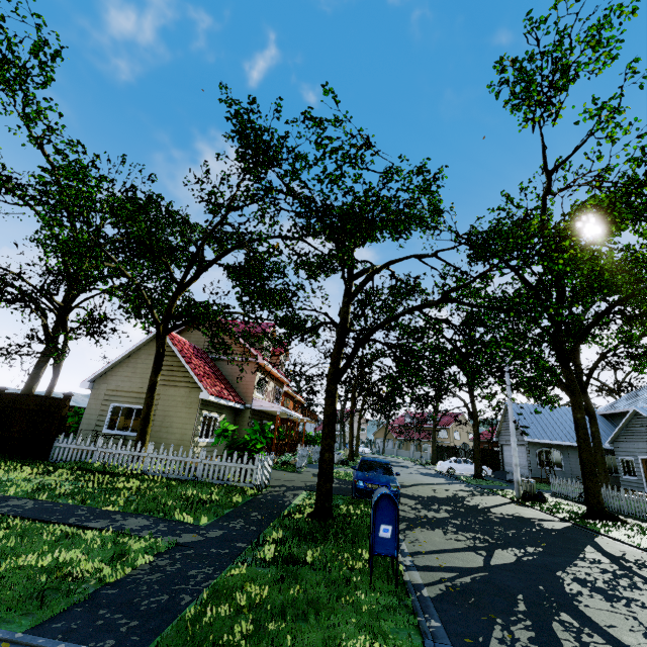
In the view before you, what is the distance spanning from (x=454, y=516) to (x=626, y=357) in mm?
16925

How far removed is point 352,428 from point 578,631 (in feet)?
97.7

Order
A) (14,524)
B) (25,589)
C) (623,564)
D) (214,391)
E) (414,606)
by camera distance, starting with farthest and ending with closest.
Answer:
(214,391) > (623,564) > (14,524) > (414,606) > (25,589)

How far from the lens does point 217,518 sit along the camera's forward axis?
762 cm

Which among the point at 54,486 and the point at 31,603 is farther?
the point at 54,486

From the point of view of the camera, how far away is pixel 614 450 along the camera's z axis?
24.2 m

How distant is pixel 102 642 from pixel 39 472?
970 cm

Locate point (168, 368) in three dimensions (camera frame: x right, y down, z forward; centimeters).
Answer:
(-803, 233, 1675)

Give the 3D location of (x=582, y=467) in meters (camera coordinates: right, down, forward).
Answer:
(10.59, 5.88, 13.21)

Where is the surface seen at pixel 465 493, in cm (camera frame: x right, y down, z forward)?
(752, 902, 1712)

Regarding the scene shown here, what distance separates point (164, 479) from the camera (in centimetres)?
1090

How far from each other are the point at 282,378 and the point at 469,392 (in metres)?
16.1

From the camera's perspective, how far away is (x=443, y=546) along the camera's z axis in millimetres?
7422

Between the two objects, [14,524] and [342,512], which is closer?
[14,524]

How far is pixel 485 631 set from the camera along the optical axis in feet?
13.3

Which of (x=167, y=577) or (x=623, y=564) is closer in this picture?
(x=167, y=577)

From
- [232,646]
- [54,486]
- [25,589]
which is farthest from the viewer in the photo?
[54,486]

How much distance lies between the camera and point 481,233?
39.5 ft

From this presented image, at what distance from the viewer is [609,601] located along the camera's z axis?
532 cm

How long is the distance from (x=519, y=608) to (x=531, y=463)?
87.6 feet

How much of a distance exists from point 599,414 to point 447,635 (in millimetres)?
34780

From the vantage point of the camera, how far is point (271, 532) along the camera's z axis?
22.0ft

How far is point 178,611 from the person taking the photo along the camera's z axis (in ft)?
12.4
